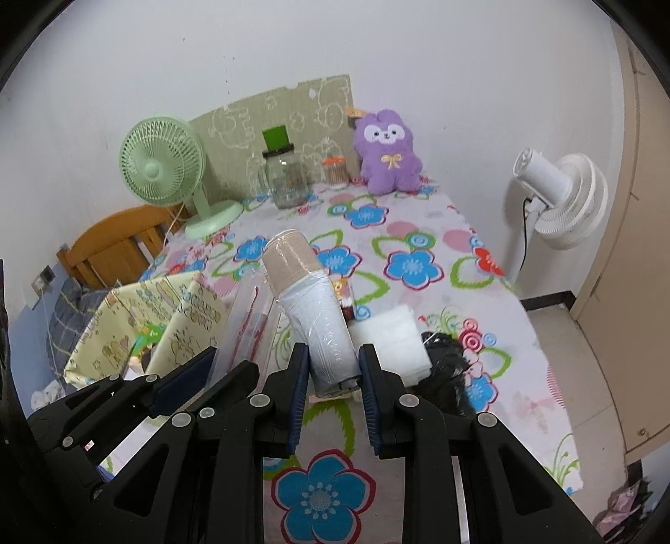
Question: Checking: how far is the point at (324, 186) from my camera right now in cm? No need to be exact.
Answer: Roughly 63 cm

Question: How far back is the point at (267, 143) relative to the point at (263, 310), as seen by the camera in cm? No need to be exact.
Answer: Roughly 32 cm

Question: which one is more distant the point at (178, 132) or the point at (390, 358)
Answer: The point at (178, 132)

